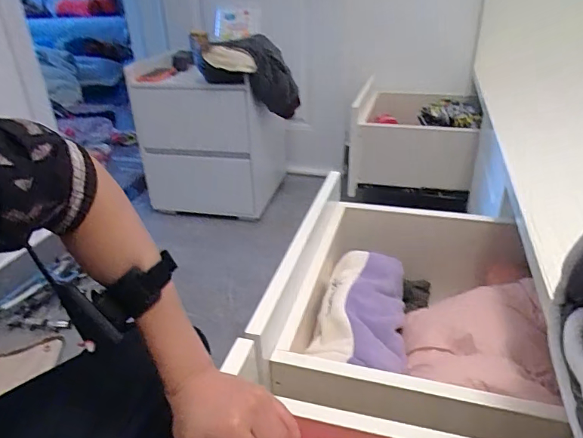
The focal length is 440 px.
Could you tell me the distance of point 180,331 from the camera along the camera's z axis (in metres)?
0.400

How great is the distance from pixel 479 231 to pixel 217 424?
0.651m

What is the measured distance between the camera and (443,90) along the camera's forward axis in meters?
1.473

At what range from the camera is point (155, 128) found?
1457 mm

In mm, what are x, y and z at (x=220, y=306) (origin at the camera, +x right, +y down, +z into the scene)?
(-185, 226, 1151)

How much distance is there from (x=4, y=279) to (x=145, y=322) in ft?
3.181

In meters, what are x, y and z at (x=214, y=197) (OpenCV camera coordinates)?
(-0.257, -0.071, 1.473)

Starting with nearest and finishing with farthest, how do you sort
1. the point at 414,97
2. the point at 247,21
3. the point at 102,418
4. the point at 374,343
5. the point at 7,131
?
1. the point at 7,131
2. the point at 102,418
3. the point at 374,343
4. the point at 247,21
5. the point at 414,97

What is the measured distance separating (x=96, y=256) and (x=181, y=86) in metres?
1.101

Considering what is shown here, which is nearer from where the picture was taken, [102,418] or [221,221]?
[102,418]

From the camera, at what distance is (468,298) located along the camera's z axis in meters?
0.702

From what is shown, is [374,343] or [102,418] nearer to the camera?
[102,418]

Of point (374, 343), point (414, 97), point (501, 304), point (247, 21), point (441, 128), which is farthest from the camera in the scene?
point (414, 97)

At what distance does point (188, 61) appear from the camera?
1545 mm

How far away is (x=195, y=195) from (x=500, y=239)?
972mm

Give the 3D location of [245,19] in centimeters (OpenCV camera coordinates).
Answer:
(-14.7, -64.4, 143.0)

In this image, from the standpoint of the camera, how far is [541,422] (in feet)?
1.498

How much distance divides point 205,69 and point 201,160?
28.5cm

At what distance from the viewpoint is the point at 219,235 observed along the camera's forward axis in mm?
1459

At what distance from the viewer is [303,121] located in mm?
1751

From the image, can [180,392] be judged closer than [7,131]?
No

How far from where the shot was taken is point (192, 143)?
4.792ft

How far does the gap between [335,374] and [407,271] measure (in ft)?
1.465
